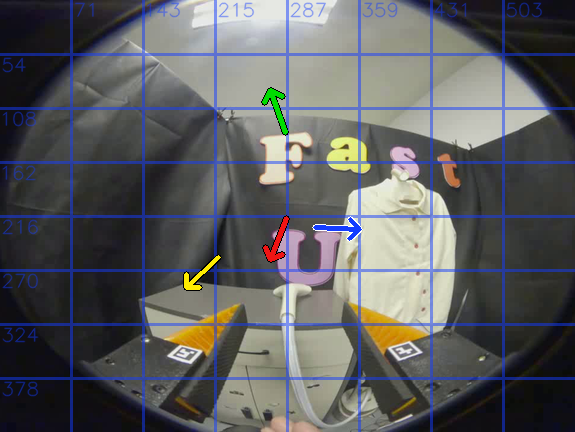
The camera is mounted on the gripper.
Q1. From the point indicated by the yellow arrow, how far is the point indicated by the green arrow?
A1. 231.3 centimeters

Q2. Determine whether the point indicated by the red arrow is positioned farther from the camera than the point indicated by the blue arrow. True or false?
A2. true

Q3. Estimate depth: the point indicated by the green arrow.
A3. 181.9 centimeters

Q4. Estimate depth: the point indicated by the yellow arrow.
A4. 55.2 centimeters

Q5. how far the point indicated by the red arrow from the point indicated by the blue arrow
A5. 47.8 centimeters

